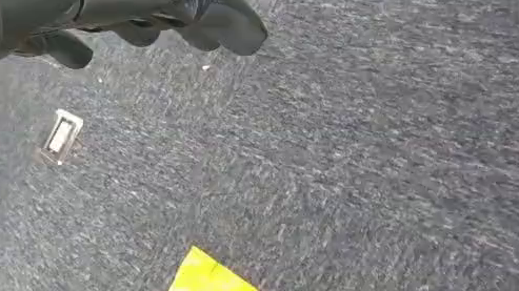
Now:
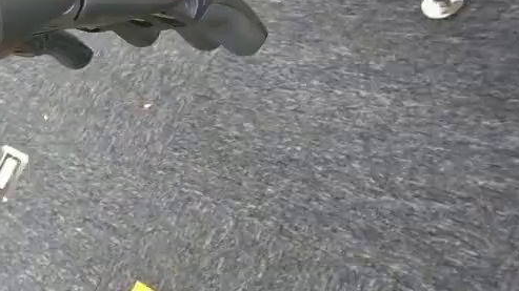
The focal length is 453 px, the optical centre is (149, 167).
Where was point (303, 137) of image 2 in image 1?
[377, 98]
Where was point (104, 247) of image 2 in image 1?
[160, 211]
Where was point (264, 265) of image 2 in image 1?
[330, 233]
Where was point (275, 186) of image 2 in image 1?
[344, 150]
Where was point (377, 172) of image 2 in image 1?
[463, 136]
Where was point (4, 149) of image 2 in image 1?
[59, 113]
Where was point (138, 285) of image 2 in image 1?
[194, 250]
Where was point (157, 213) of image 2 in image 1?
[215, 178]
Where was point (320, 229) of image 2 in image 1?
[394, 197]
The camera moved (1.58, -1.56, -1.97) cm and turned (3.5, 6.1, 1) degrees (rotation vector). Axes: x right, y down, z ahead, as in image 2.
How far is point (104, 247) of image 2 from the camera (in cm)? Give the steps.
In image 1: (160, 211)
Lens distortion: small
With the camera's turn undone = (160, 211) rotated by (-3.5, -6.1, -1) degrees = (113, 240)
Parallax in x = 113 - 104 = 9 px, too small to triangulate
Estimated depth ~ 79.0 cm
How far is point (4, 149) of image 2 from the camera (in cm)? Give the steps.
In image 1: (59, 113)
Lens distortion: small
With the camera's turn undone = (59, 113) rotated by (-3.5, -6.1, -1) degrees = (7, 142)
Parallax in y = 142 - 149 = -7 px, too small to triangulate
Estimated depth ~ 106.0 cm
